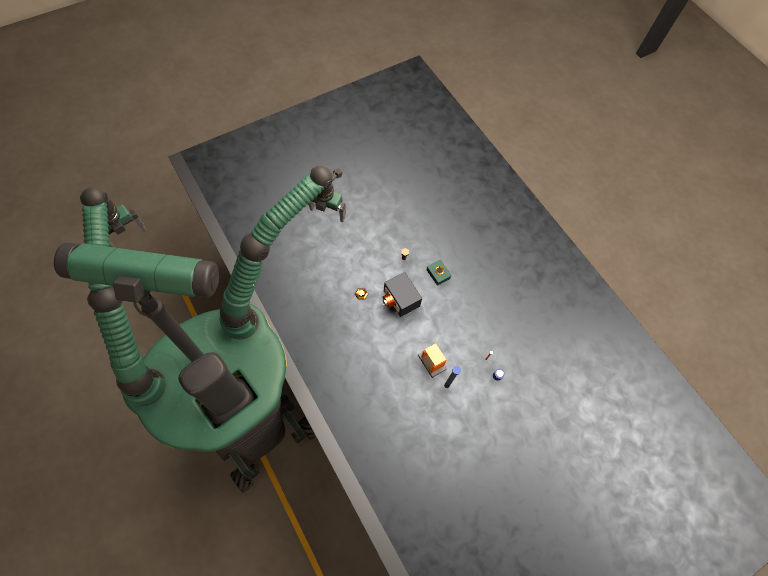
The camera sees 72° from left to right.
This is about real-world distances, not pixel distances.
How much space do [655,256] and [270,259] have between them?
2.48 metres

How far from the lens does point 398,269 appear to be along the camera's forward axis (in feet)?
7.61

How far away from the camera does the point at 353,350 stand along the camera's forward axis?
2.16 meters

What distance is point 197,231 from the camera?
3312 mm

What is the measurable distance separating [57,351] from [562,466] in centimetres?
268.6

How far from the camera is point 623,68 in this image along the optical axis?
13.363 feet

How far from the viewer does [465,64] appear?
4011mm

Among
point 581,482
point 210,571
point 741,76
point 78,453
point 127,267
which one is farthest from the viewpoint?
point 741,76

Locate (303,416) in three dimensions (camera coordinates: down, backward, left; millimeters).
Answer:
(696, -2876, 436)

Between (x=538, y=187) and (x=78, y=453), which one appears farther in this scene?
(x=538, y=187)

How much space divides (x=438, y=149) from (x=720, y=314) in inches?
81.96

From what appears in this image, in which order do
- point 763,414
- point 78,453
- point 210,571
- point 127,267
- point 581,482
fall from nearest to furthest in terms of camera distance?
point 127,267 → point 581,482 → point 210,571 → point 78,453 → point 763,414

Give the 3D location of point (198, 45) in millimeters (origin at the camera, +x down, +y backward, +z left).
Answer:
(-1807, -3960, 1383)

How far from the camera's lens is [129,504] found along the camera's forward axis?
8.714ft

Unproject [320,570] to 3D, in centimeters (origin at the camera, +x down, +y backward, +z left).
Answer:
(136.6, -257.0, 30.7)

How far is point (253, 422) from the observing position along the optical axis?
6.112 feet

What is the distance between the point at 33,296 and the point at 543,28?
4.07 metres

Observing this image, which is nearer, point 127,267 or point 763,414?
point 127,267

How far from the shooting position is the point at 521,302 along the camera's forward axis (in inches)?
89.86

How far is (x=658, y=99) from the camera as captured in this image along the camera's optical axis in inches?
155.82

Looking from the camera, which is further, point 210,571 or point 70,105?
point 70,105

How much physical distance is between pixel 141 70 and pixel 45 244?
147.1 cm

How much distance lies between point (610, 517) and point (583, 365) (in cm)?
57.2
